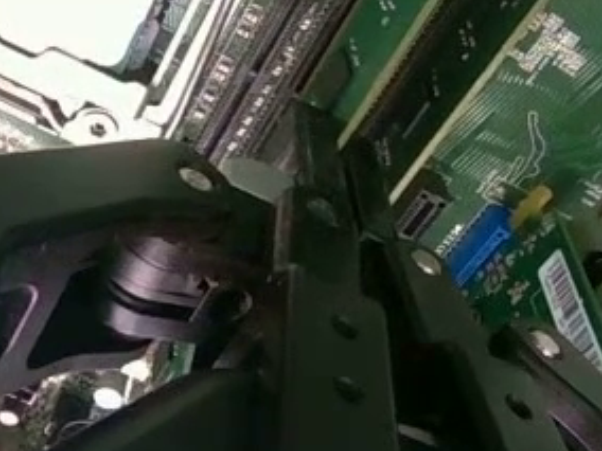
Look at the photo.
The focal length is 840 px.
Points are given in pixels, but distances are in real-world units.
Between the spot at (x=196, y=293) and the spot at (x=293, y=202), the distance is 2.1 cm.
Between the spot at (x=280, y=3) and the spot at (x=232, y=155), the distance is 3.8 cm.
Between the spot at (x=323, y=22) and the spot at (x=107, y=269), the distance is 8.7 cm.
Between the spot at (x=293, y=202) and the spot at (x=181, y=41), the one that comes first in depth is the spot at (x=293, y=202).
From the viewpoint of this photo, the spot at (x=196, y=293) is 11.1 cm away.
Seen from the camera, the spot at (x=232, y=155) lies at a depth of 19.2 cm.
